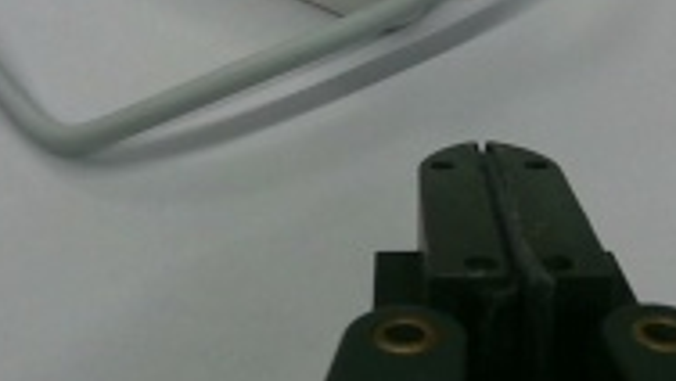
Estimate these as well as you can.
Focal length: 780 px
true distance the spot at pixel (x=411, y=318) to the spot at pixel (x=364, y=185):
11.2cm
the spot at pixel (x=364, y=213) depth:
18.3cm
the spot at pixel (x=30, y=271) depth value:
18.9cm
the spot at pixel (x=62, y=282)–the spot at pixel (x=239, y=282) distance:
4.1cm
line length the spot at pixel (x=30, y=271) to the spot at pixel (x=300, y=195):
6.4cm
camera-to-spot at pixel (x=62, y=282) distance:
18.7cm
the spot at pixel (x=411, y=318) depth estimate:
7.5cm
